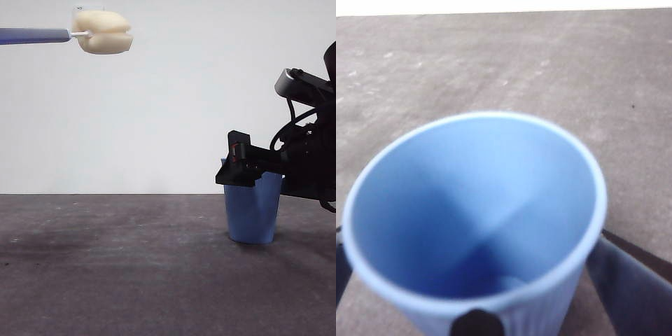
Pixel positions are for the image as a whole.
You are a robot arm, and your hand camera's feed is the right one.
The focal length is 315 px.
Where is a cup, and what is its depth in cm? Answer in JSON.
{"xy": [474, 211], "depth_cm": 15.1}
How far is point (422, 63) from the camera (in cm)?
46.6
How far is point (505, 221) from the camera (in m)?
0.152
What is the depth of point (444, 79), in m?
0.416
